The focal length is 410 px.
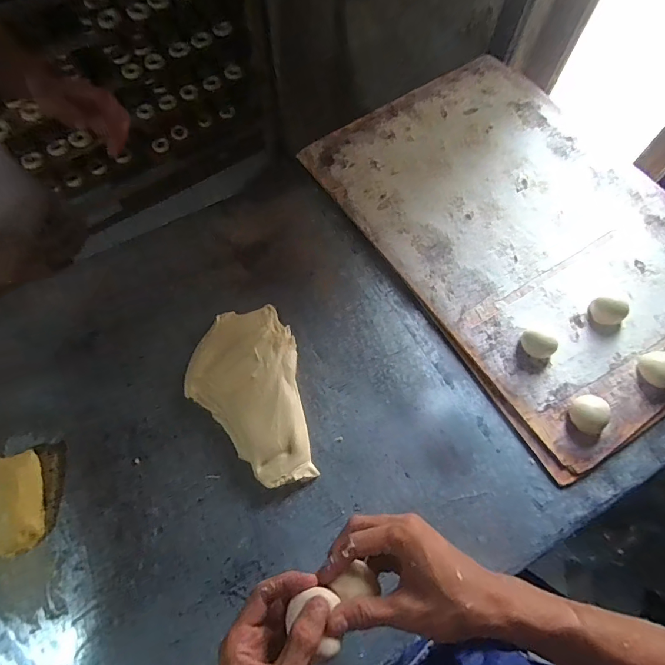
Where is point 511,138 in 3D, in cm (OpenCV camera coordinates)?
(29.9, -32.5, 69.2)

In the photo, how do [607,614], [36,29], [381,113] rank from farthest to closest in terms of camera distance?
[36,29] → [381,113] → [607,614]

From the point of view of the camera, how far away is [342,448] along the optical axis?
1.635 feet

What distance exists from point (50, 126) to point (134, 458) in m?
1.31

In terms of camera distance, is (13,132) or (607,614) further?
(13,132)

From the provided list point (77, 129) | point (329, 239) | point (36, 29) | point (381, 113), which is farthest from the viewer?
point (77, 129)

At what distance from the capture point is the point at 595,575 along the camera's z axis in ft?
3.55

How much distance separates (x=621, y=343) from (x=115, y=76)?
5.178 feet

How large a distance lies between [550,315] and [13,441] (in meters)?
0.70

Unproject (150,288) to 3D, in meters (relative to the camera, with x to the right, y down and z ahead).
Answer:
(-0.247, -0.061, 0.564)

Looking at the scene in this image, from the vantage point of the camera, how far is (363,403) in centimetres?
52.1

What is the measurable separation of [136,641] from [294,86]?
1.54m

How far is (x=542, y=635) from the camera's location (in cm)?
28.3

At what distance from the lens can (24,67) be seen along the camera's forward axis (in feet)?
3.94

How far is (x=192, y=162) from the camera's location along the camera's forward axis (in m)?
1.63

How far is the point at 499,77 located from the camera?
2.495 feet

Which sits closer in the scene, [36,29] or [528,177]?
[528,177]

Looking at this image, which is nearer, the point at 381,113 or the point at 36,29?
the point at 381,113

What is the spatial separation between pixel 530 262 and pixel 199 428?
0.50m

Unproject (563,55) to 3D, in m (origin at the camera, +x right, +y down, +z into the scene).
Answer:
(0.426, -0.511, 0.763)

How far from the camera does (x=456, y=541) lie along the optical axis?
46.3cm

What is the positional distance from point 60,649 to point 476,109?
0.94 meters

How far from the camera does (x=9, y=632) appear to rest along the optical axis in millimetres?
430
